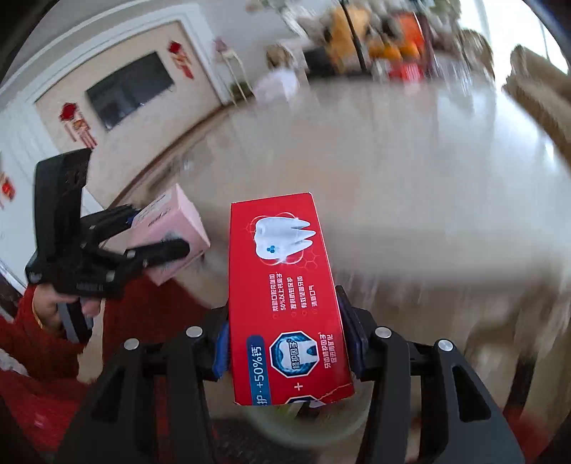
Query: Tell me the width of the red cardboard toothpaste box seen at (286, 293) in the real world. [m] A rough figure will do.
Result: Approximately 0.04 metres
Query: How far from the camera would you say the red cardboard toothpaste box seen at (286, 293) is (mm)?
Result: Approximately 85 millimetres
